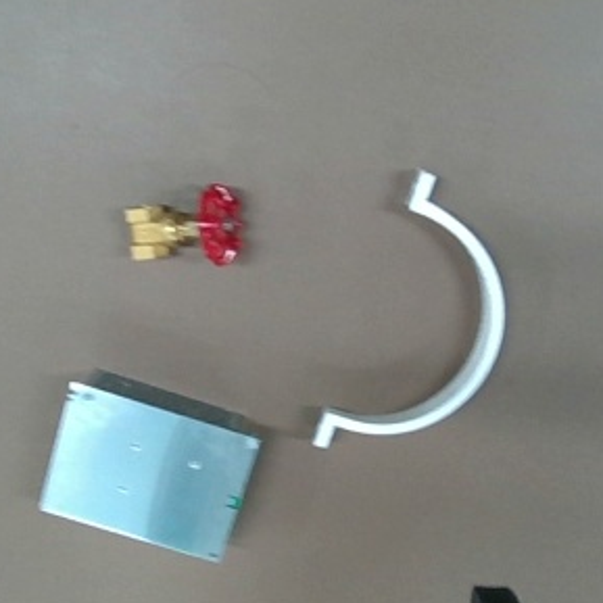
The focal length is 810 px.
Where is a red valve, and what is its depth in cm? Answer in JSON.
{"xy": [218, 209], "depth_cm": 50.3}
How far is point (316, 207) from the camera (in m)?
0.542
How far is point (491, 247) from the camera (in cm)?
54.6
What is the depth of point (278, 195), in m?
0.540
